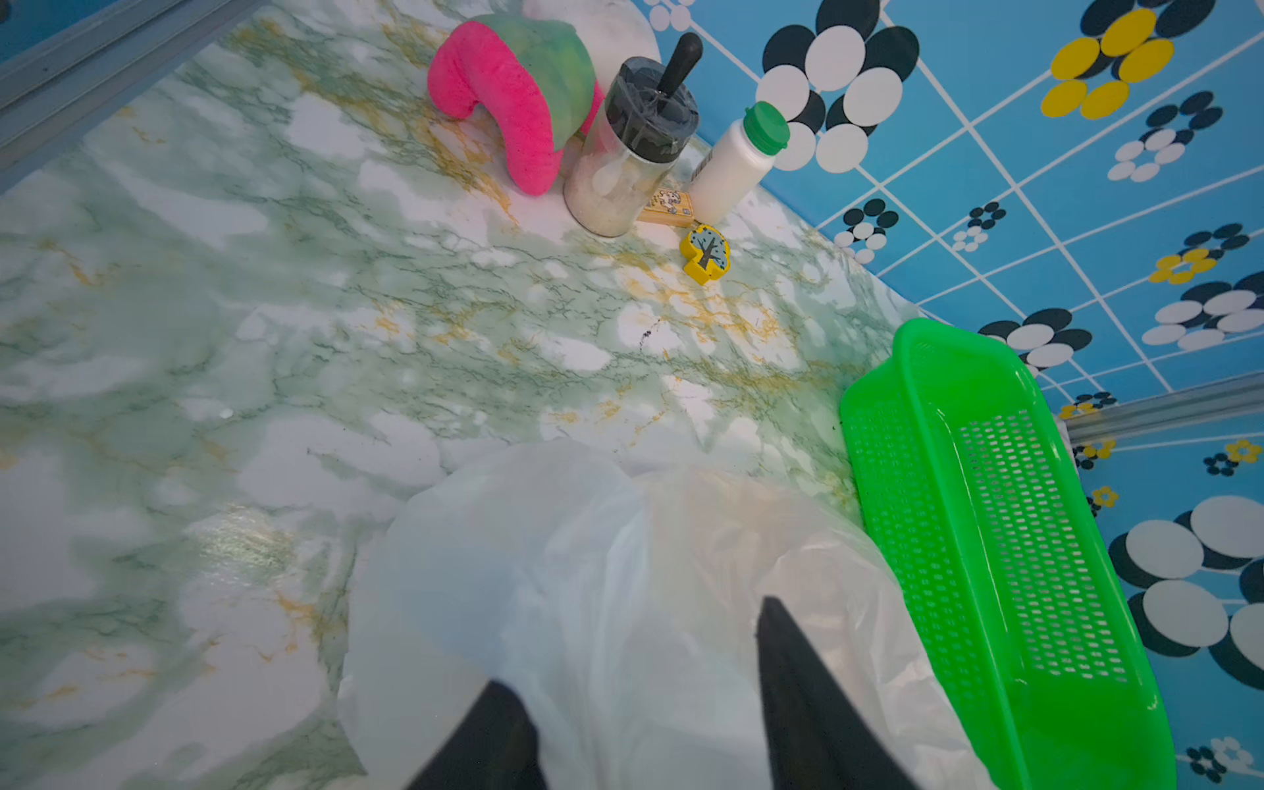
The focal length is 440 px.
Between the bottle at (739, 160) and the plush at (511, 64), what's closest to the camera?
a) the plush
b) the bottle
a
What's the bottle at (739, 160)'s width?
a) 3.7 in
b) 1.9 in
b
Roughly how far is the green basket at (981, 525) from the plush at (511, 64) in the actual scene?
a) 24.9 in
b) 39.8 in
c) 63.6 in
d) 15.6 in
a
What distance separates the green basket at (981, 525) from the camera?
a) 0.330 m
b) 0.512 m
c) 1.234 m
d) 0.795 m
b
